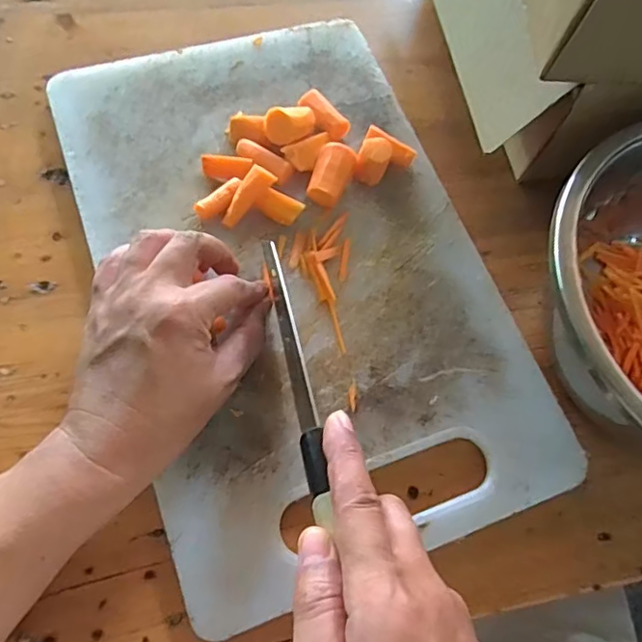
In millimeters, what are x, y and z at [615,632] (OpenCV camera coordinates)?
(271, 287, 521)

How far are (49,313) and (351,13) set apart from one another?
0.359m

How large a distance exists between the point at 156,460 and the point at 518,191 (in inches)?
13.02

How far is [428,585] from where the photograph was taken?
22.0 cm

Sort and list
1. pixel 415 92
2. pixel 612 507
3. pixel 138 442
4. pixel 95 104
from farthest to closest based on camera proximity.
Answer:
pixel 415 92
pixel 95 104
pixel 612 507
pixel 138 442

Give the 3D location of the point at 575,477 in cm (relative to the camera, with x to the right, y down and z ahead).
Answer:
(15.6, 9.6, 34.6)

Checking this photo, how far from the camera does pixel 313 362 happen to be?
1.179 feet

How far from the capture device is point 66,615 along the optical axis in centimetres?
30.3

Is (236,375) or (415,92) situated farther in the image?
(415,92)

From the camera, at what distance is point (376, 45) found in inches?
19.28

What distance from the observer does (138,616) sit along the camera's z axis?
0.305m

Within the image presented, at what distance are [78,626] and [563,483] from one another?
0.286 metres

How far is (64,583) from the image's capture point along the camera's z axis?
1.012ft

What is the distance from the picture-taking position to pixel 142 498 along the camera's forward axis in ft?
1.065

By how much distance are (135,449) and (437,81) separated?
1.250ft

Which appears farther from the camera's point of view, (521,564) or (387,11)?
(387,11)

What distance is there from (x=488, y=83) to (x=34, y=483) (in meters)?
0.390

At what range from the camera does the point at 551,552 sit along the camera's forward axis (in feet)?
1.111

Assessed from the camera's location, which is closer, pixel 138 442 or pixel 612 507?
pixel 138 442

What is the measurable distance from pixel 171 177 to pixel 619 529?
37.4 cm

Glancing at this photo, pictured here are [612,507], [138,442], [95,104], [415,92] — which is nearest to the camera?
[138,442]

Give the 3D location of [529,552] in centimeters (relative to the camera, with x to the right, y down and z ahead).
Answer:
(12.4, 13.8, 33.8)

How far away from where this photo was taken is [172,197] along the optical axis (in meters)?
0.397
